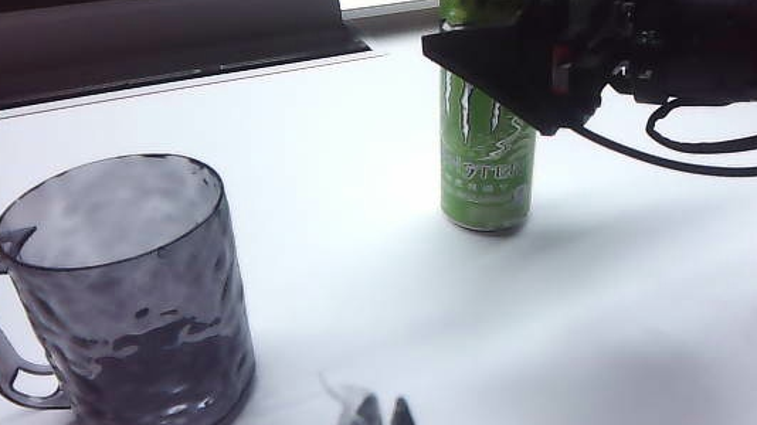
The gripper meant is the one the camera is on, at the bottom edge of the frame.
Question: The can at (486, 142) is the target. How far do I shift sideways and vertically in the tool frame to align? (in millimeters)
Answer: Right 30 mm / down 81 mm.

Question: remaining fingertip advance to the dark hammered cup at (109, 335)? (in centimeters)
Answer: 10.0 cm.

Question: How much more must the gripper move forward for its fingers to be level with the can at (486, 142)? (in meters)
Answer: 0.252 m.

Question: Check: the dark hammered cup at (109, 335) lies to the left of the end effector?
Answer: Yep.

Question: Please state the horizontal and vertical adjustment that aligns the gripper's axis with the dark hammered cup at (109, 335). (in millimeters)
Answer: Left 106 mm / down 79 mm.

